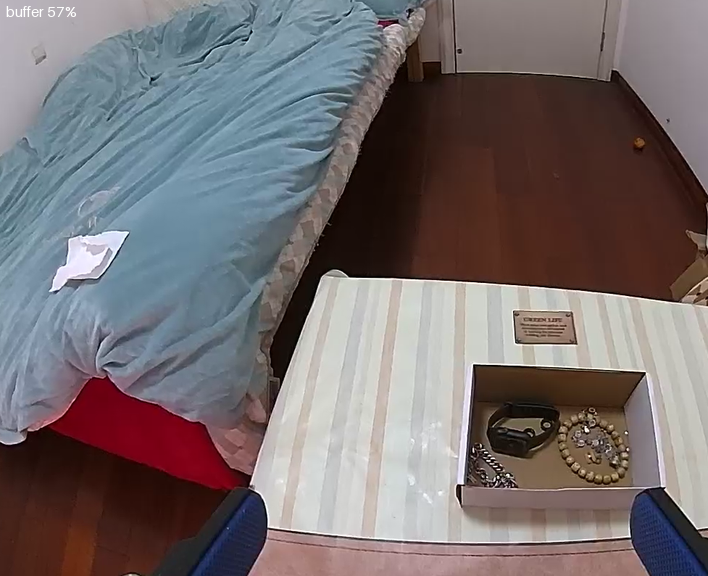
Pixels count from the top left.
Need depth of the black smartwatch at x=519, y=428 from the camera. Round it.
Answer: Approx. 16 in
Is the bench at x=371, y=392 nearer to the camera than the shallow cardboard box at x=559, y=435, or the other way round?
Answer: The shallow cardboard box
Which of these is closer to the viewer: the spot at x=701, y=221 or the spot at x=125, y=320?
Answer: The spot at x=125, y=320
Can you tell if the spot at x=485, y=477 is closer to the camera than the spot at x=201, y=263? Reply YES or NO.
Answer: YES
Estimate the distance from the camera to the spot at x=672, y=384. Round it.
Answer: Approx. 16 in
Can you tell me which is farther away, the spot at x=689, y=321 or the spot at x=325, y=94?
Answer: The spot at x=325, y=94
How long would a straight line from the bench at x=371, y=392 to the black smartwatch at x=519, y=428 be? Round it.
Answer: Approx. 7 in
